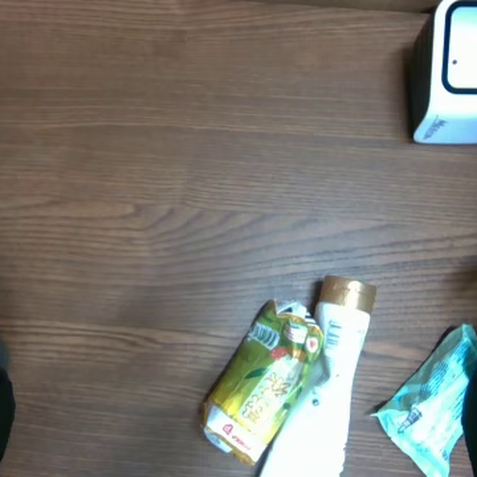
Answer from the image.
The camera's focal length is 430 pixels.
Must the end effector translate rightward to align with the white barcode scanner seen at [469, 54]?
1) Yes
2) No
1
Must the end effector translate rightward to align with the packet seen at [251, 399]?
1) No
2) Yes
2
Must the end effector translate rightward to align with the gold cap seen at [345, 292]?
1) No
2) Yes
2
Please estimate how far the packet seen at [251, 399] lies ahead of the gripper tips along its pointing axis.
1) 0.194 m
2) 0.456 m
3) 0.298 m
1
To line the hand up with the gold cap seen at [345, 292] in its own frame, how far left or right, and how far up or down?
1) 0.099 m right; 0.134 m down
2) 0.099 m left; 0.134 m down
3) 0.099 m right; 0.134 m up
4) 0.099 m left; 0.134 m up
1
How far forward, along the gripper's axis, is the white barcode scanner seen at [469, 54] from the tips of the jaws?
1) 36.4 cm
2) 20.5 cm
1
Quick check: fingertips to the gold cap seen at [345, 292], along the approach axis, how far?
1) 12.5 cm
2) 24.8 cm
2
